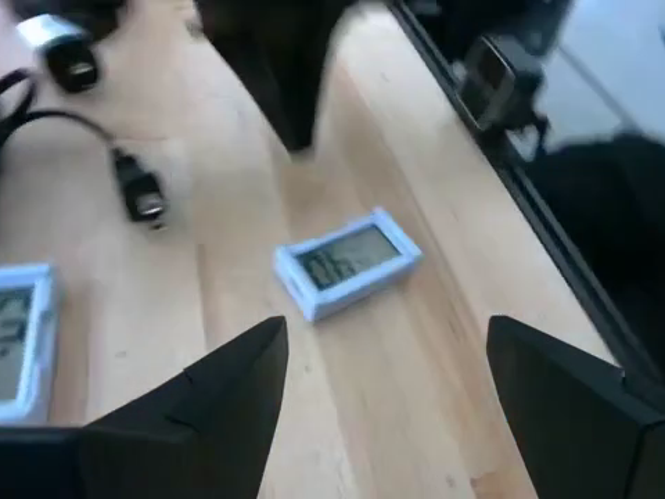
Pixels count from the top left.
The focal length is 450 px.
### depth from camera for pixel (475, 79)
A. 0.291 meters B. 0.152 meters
A

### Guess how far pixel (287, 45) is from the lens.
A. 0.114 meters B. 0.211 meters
B

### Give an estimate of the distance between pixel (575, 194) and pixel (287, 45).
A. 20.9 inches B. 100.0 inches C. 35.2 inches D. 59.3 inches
A

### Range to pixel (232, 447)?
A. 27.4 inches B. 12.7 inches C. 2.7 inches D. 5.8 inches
C

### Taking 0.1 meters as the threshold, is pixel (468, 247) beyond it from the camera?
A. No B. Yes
B

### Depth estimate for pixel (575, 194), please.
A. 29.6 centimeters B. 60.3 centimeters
B

